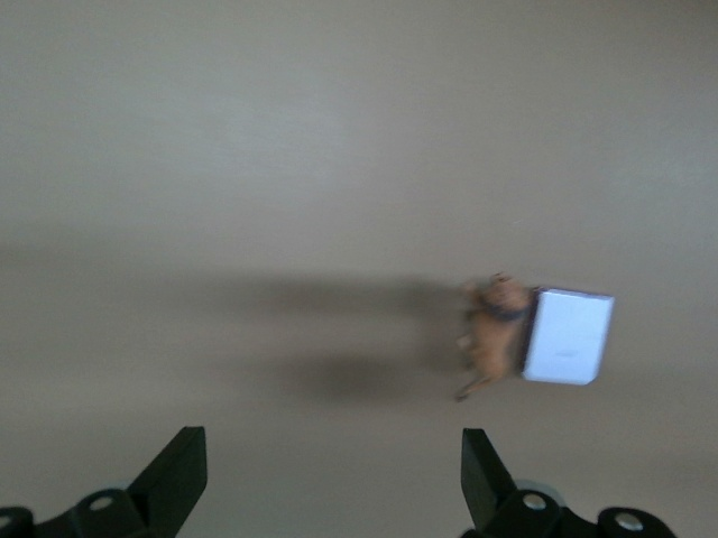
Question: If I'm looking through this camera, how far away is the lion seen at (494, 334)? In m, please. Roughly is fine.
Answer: 0.37 meters

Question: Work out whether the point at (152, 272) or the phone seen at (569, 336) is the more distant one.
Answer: the phone seen at (569, 336)

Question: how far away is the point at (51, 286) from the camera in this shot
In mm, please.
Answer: 347 millimeters

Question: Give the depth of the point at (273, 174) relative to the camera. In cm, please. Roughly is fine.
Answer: 36 centimeters

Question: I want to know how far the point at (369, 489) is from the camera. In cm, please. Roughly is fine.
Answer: 41 centimeters

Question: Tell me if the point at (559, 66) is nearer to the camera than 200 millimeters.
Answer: no

